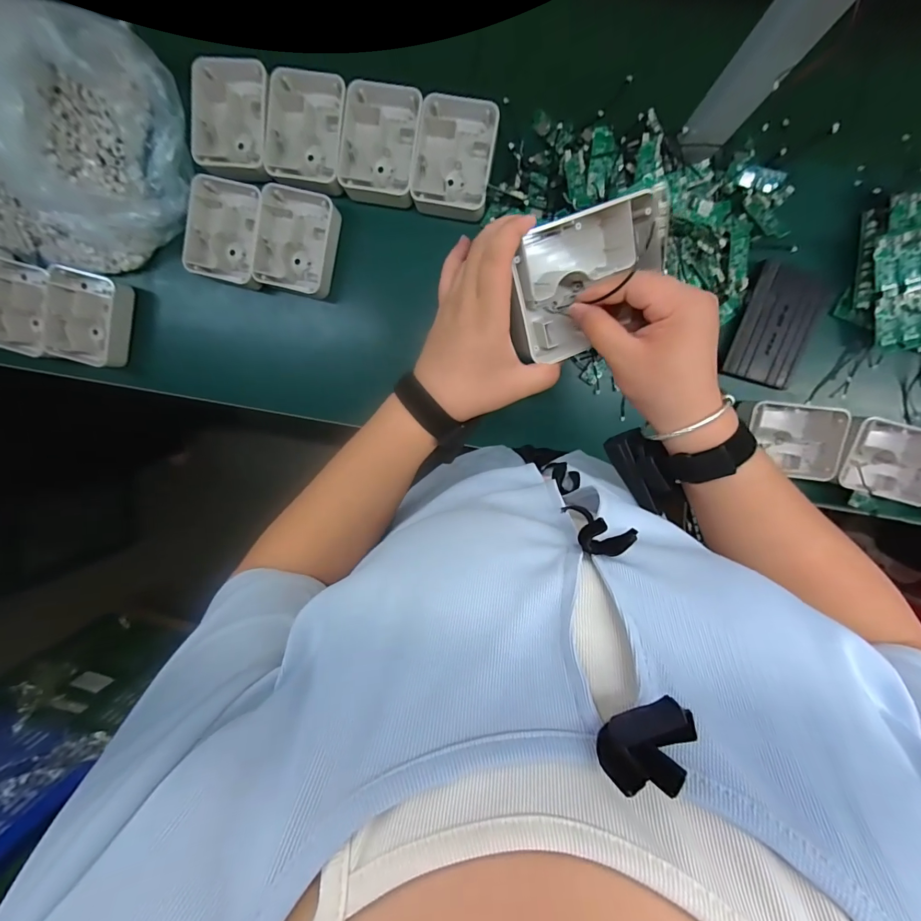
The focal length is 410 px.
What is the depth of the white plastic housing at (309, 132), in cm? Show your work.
Edges: (306, 70), (302, 188)
Actual size ≈ 15.8 cm
Apparent size = sqrt((306 - 302)^2 + (188 - 70)^2) = 118 px
Distance from the camera = focal length * actual size / apparent size = 410 * 15.8 / 118 = 54.9 cm
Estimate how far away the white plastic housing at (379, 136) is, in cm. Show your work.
Edges: (386, 83), (373, 204)
Actual size ≈ 16.1 cm
Apparent size = sqrt((386 - 373)^2 + (204 - 83)^2) = 122 px
Distance from the camera = focal length * actual size / apparent size = 410 * 16.1 / 122 = 54.1 cm
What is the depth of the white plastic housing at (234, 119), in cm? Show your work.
Edges: (231, 57), (230, 179)
Actual size ≈ 16.4 cm
Apparent size = sqrt((231 - 230)^2 + (179 - 57)^2) = 122 px
Distance from the camera = focal length * actual size / apparent size = 410 * 16.4 / 122 = 55.1 cm
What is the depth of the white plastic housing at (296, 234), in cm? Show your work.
Edges: (305, 190), (286, 290)
Actual size ≈ 14.2 cm
Apparent size = sqrt((305 - 286)^2 + (290 - 190)^2) = 102 px
Distance from the camera = focal length * actual size / apparent size = 410 * 14.2 / 102 = 57.1 cm
